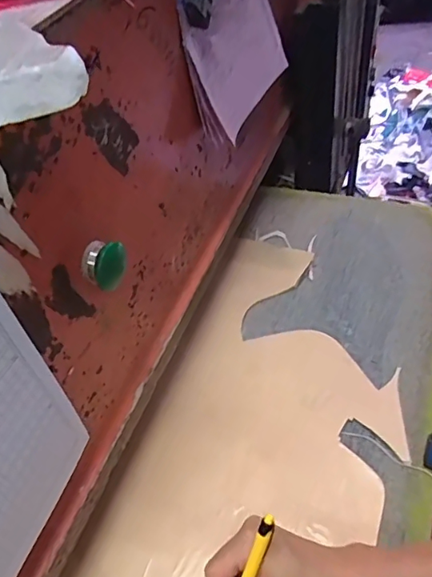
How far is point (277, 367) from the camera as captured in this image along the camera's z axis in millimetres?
600

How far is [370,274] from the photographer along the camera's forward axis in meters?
0.71

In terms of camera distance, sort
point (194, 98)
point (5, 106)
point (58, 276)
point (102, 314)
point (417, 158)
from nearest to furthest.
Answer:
point (5, 106) → point (58, 276) → point (102, 314) → point (194, 98) → point (417, 158)

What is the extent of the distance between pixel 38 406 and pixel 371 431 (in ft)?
1.19

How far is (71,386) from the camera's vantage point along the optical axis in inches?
15.45

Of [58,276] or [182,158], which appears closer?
[58,276]

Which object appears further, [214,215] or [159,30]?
[214,215]

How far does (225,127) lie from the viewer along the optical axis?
0.52m

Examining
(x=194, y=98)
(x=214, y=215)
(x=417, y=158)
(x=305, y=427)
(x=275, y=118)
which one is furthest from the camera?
(x=417, y=158)

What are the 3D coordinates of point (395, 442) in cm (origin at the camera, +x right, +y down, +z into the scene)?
(18.5, 15.9, 53.0)

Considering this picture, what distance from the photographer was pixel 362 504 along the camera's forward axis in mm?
489

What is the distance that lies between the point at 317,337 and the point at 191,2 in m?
0.40

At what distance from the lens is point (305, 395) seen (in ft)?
1.89

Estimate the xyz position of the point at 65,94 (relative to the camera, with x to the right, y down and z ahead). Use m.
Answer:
(-0.065, -0.084, 0.212)

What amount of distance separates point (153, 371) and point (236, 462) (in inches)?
5.40

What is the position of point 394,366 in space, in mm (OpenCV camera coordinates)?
(209, 93, 603)

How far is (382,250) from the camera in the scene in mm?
739

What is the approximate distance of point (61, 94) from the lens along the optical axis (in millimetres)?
212

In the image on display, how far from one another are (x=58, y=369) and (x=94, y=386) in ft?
0.20

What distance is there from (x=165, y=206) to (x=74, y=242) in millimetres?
145

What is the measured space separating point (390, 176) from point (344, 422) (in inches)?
80.00

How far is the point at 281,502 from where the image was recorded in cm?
50.5

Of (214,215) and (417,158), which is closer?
(214,215)
